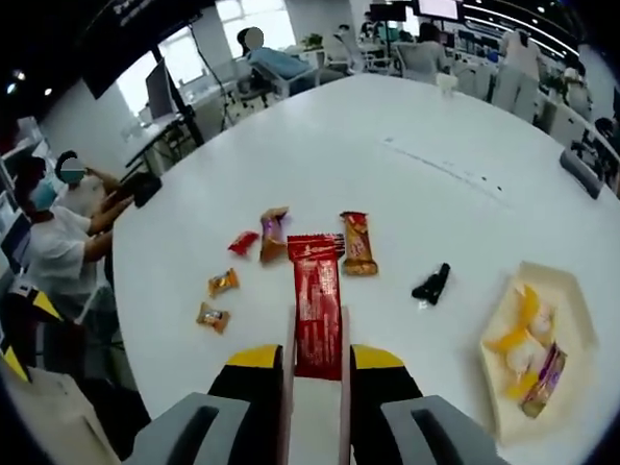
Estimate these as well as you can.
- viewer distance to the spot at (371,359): 8.3 centimeters.
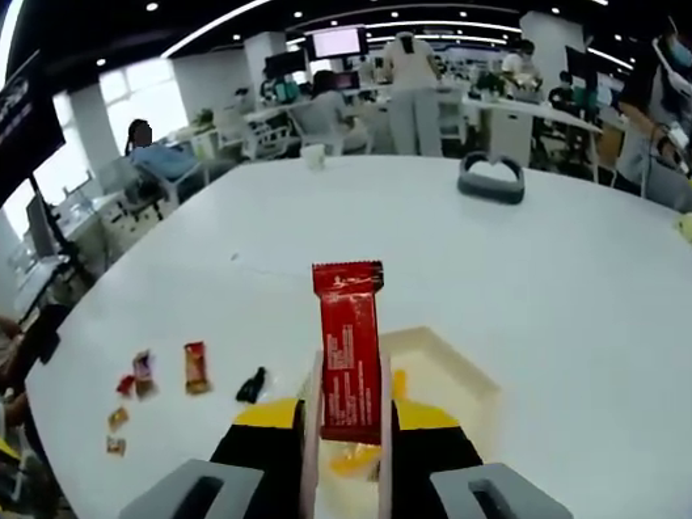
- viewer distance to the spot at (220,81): 454.2 centimeters.
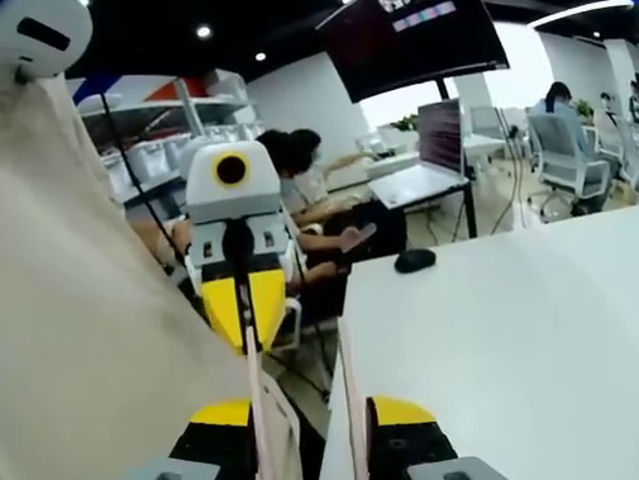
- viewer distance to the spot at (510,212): 215.2 centimeters.
